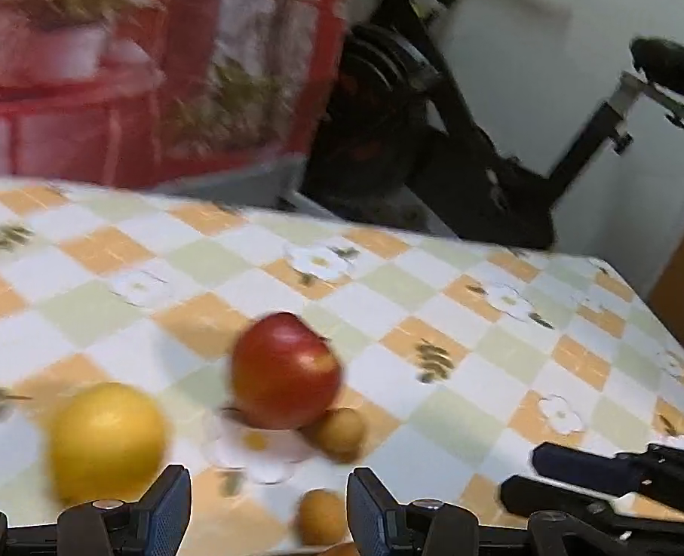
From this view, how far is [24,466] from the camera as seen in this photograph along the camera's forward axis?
232 millimetres

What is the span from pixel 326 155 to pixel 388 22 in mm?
401

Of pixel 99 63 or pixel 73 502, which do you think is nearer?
pixel 73 502

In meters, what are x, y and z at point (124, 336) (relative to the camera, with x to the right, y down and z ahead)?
(-0.134, 0.035, 0.330)

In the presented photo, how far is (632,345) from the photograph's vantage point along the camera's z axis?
0.514 m

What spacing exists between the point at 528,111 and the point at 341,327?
1236mm

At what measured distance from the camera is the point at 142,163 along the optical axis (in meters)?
1.006

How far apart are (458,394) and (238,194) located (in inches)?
39.92

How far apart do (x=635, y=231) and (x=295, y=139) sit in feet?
3.001

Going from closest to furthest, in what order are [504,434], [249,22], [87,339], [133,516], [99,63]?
[133,516] < [87,339] < [504,434] < [99,63] < [249,22]

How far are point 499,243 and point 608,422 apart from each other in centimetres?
95.8

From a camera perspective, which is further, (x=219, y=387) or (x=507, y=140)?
(x=507, y=140)

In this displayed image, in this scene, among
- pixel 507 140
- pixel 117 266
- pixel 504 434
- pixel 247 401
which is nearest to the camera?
pixel 247 401

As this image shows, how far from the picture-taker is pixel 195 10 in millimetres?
909

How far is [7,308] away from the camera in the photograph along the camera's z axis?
317 millimetres

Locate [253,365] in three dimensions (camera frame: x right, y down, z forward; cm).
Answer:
(-4.3, 4.2, 27.1)

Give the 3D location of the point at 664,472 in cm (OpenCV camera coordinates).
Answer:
(16.2, 8.8, 23.4)

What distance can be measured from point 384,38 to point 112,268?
43.79 inches

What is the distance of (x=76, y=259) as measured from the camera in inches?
14.97

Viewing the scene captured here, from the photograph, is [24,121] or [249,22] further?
[249,22]

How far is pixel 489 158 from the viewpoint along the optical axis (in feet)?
3.688

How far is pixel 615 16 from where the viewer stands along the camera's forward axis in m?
1.204

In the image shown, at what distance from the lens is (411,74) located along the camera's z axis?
1.284 meters
